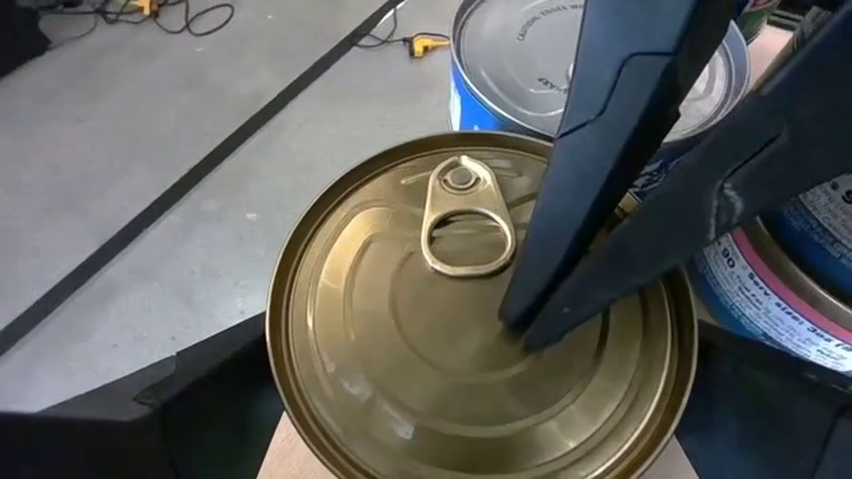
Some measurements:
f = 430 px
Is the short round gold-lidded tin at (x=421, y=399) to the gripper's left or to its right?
left
